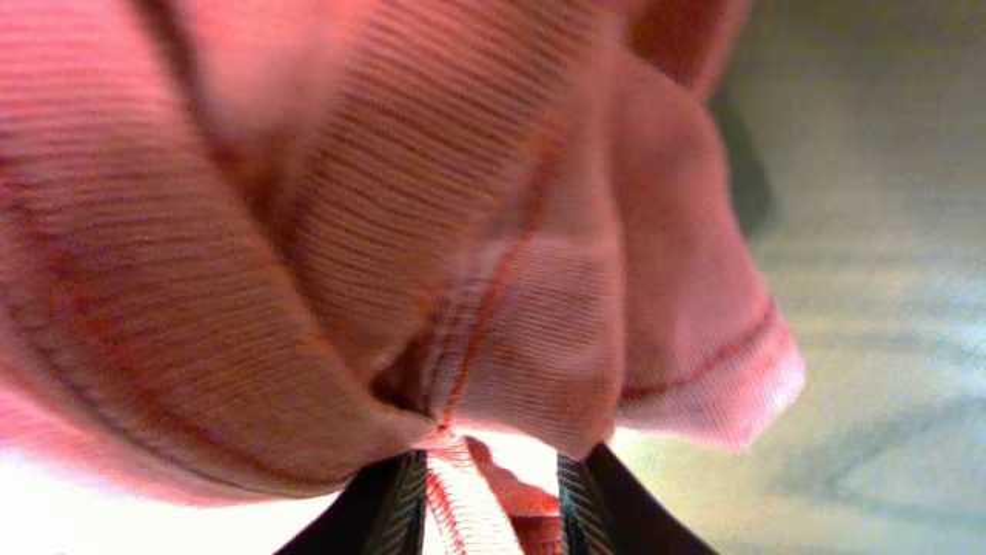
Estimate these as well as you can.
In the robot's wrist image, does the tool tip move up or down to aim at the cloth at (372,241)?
Looks like up.
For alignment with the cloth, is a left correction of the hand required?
yes
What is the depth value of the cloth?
About 3.1 inches from the camera.
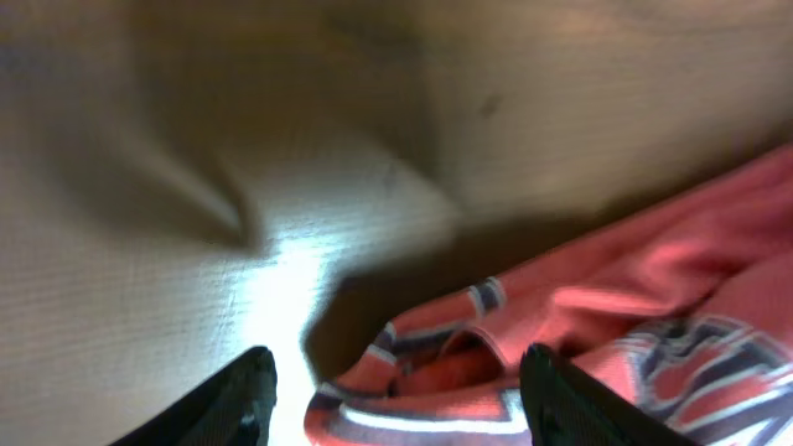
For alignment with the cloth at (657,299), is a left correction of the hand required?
no
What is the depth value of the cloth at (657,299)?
About 5.6 inches from the camera.
